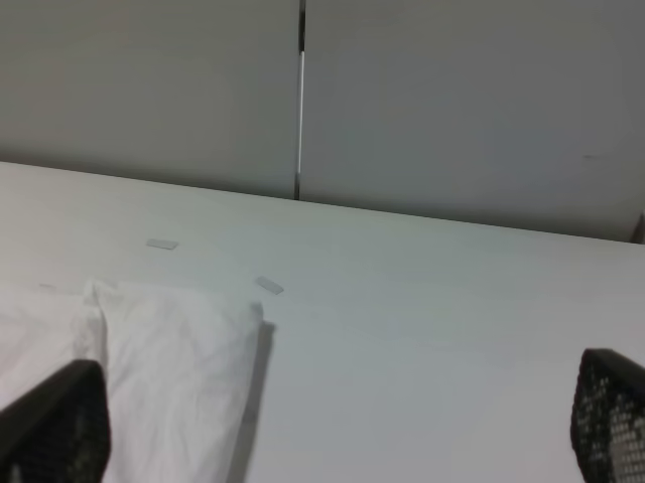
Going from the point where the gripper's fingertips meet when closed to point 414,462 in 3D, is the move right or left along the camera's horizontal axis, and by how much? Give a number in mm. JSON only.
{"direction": "right", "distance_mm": 57}

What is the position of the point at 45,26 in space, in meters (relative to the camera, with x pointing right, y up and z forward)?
(-0.285, 0.228, 0.637)

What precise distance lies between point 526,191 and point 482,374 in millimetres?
280

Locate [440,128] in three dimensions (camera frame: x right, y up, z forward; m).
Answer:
(0.128, 0.125, 0.647)

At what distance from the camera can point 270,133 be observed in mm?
678

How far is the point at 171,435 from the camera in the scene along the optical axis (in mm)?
401

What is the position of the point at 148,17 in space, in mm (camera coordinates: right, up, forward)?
(-173, 229, 616)

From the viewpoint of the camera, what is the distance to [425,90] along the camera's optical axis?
0.623m

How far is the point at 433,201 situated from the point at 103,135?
1.284 ft

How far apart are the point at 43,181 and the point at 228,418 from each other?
41.9cm

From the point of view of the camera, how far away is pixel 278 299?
1.774 ft

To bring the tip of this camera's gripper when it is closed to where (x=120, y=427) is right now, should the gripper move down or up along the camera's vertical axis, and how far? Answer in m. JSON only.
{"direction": "down", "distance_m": 0.088}

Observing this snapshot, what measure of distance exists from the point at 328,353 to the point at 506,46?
341 mm

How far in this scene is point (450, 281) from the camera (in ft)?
1.913

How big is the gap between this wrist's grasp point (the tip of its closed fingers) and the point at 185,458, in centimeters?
29.9

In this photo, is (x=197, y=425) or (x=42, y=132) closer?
(x=197, y=425)

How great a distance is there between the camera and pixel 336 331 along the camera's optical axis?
1.671ft

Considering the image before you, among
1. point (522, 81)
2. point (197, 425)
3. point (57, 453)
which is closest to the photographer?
point (57, 453)

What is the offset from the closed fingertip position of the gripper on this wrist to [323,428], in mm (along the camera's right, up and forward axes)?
(-3, -95, 299)

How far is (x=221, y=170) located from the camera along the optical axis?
2.353ft

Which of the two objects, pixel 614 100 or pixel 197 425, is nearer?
pixel 197 425

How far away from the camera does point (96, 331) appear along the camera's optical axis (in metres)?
0.480

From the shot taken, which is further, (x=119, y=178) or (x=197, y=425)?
(x=119, y=178)

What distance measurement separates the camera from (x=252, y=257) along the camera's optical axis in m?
0.595

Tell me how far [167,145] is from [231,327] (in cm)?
29.8

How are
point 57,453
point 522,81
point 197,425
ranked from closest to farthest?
1. point 57,453
2. point 197,425
3. point 522,81

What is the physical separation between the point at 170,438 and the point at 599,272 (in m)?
0.445
